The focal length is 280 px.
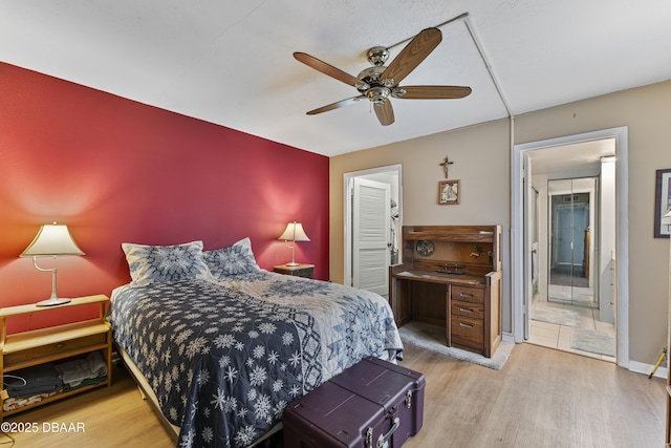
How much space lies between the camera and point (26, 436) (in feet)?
5.76

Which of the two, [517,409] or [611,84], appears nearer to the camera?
[517,409]

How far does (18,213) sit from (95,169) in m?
0.64

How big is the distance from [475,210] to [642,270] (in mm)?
1472

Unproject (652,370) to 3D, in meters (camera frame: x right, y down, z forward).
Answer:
(2.66, 1.23, 2.35)

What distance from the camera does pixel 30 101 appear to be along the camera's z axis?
7.54 ft

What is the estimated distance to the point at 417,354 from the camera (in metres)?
2.85

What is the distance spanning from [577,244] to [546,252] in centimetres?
42

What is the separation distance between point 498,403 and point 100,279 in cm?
351

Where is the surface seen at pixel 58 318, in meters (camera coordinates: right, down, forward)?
(-2.38, 0.81, 2.40)

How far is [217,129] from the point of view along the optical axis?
136 inches

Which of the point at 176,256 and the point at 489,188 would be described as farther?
the point at 489,188

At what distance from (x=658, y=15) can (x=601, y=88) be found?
3.25ft

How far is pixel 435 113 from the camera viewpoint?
308 centimetres

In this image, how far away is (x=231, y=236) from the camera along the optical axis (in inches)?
141

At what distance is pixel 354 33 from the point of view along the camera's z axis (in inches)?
71.9

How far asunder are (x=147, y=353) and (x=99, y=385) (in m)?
1.01

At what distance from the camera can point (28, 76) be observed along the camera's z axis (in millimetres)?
2291

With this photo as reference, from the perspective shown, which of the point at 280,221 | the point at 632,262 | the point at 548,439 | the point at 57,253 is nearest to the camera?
the point at 548,439

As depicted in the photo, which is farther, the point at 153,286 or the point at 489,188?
the point at 489,188

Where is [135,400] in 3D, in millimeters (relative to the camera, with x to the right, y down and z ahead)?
(-1511, 1333, 2117)

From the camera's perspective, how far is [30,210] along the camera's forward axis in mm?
2283

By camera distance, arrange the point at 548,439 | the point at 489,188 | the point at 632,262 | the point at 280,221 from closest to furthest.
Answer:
1. the point at 548,439
2. the point at 632,262
3. the point at 489,188
4. the point at 280,221
